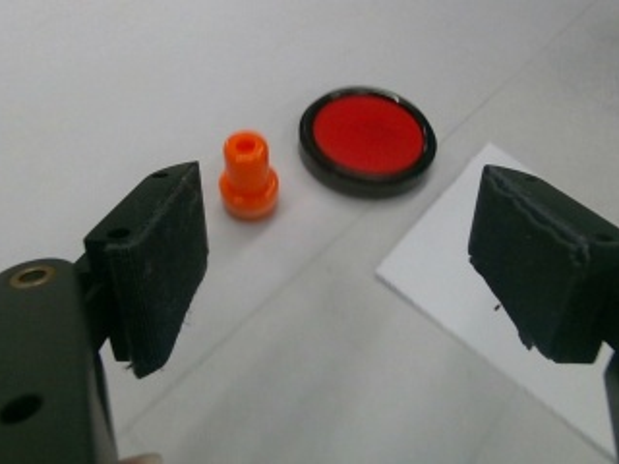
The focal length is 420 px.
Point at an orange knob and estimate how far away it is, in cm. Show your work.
Position in the image: (250, 184)
Edges: (248, 132), (248, 219)
Size in pixels = 219 − 132 = 87 px
Real size ≈ 3.8 cm
Depth = focal length × real size / size in pixels = 420 × 3.8 / 87 = 18.3 cm
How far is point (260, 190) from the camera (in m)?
0.180
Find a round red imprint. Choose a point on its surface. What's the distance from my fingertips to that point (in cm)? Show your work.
Where the fingertips would meet: at (330, 214), depth ≈ 10.8 cm
Round red imprint: at (366, 130), depth ≈ 21.0 cm
Forward = object depth − fingertip depth = 21.0 − 10.8 = 10.2 cm
Right of the fingertips ≈ 2.3 cm
Down from the fingertips ≈ -4.6 cm
Distance = √(forward² + right² + down²) = √(10.2² + 2.3² + (-4.6)²) = 11.4 cm
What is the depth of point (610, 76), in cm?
27.5
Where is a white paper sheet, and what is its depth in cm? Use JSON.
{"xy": [424, 269], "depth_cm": 18.1}
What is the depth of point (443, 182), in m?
0.210
